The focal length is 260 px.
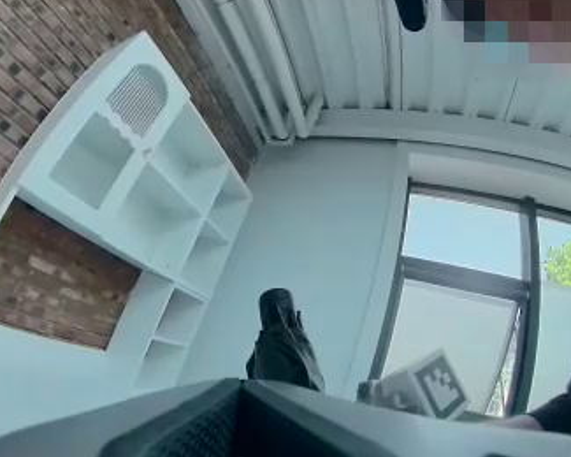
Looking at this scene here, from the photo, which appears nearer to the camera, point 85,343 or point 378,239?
point 85,343

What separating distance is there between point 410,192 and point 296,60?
4.343ft

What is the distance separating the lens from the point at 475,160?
1.775 metres

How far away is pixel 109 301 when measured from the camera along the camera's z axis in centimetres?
104.8

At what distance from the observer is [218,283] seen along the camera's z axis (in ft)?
5.450

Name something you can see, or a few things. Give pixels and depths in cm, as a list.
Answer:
- umbrella (281, 336): 23.0 cm

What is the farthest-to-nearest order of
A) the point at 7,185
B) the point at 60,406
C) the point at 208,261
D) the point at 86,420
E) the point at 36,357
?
the point at 208,261 > the point at 60,406 > the point at 36,357 > the point at 7,185 > the point at 86,420

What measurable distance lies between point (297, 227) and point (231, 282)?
0.571 m

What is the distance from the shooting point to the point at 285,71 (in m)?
1.500

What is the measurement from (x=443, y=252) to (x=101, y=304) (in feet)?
7.001

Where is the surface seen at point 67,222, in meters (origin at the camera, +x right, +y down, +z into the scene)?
(-0.701, -0.035, 0.689)

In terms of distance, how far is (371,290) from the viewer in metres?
1.479

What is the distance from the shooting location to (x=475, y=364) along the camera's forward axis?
141.3cm

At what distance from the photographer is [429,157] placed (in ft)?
6.183

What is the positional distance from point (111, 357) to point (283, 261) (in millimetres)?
1118

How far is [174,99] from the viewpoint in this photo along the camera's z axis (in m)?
0.907

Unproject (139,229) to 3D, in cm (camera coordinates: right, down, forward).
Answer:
(-65.6, -0.6, 108.5)

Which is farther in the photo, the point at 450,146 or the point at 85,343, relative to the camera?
the point at 450,146
